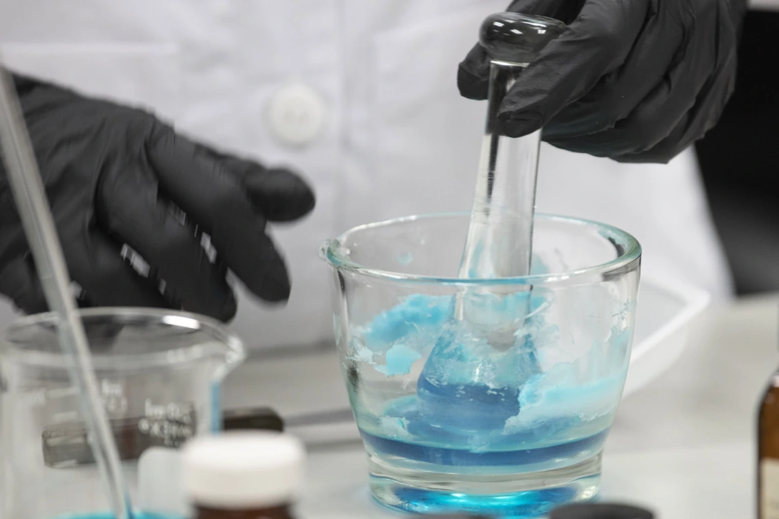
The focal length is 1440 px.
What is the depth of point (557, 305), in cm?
49.2
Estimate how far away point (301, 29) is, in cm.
73.9
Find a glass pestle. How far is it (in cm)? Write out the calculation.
Location: (491, 252)
Edges: (469, 433), (523, 16)
Apparent size = √((523 − 469)² + (433 − 16)²) = 420 px
Physical size ≈ 14.5 cm
Depth = focal length × physical size ÷ apparent size = 1440 × 14.5 ÷ 420 = 49.7 cm
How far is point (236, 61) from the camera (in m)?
0.736
